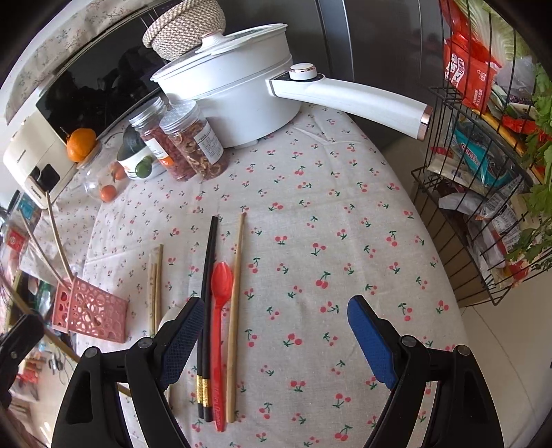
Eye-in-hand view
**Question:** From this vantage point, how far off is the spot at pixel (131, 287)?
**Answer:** I'd say 255 millimeters.

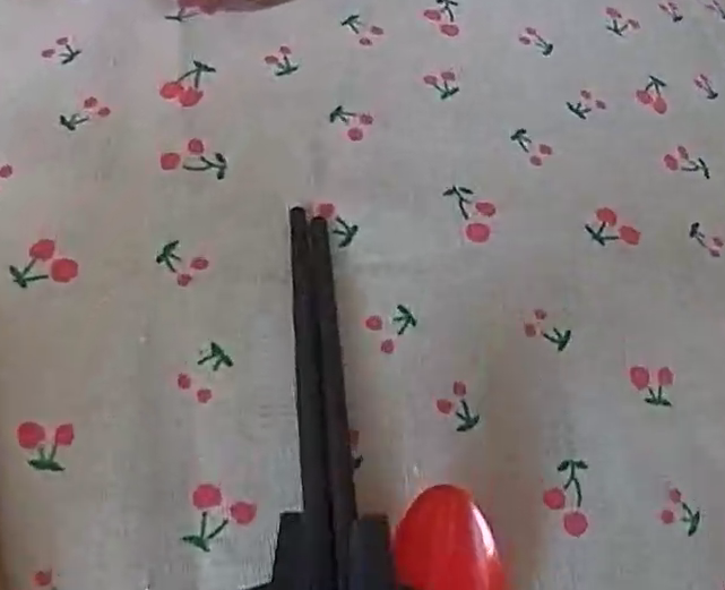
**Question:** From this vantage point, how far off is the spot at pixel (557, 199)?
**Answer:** I'd say 188 millimeters.

